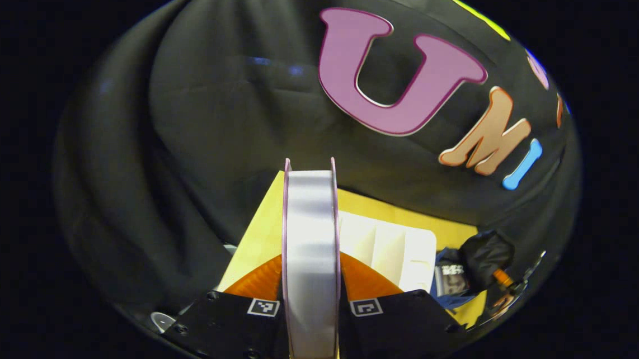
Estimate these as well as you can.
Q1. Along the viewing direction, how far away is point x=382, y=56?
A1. The camera is 24.9 cm from point x=382, y=56.

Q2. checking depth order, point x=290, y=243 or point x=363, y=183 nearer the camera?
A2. Point x=290, y=243 is nearer the lens.

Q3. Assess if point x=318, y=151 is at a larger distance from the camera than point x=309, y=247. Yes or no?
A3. Yes.

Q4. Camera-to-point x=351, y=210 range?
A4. It's 61.5 cm away.

